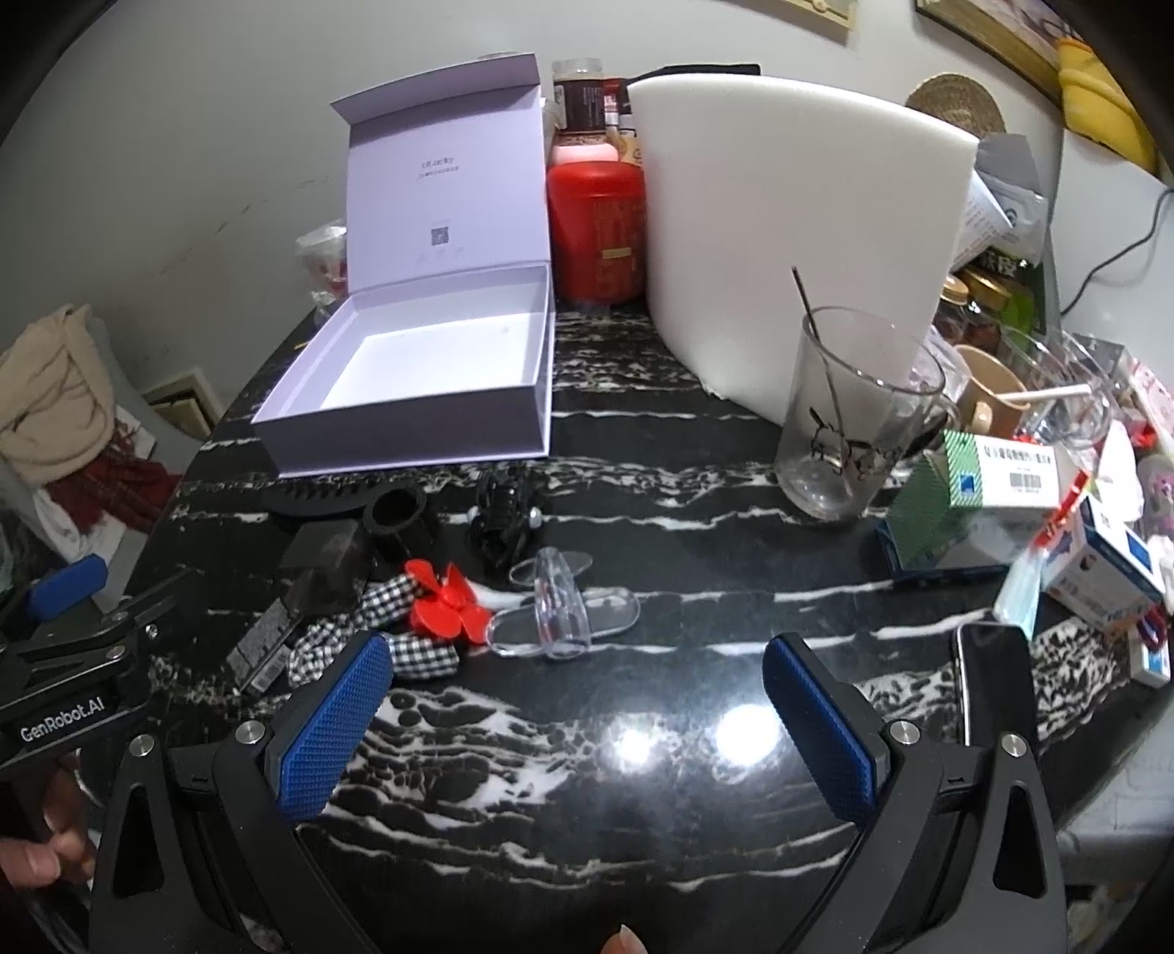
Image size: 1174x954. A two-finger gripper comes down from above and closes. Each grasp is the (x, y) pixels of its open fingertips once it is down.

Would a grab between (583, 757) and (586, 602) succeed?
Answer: No

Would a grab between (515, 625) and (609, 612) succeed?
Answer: Yes

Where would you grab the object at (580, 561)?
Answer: [[516, 608], [602, 600]]

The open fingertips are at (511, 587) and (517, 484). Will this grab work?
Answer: Yes

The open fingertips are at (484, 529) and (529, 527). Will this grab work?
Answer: No

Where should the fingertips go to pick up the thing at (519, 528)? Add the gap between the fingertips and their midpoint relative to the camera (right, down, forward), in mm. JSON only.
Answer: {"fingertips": [[454, 527], [562, 529]], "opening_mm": 64, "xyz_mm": [-41, 16, 256]}

